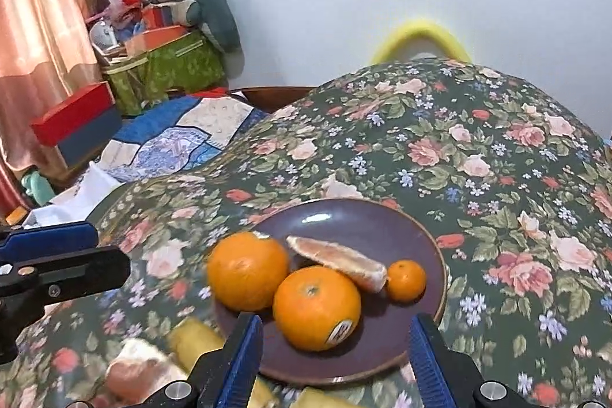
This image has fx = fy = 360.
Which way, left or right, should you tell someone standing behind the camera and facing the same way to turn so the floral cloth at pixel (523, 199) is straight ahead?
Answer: Right.
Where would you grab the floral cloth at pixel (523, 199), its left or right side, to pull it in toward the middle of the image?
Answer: Left.
